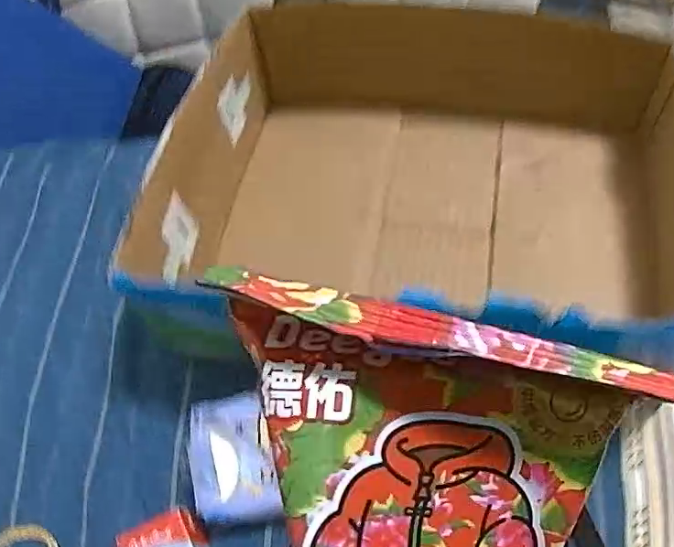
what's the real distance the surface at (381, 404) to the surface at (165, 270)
0.283 m
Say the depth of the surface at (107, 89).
0.822 m
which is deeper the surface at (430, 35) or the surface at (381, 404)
the surface at (430, 35)
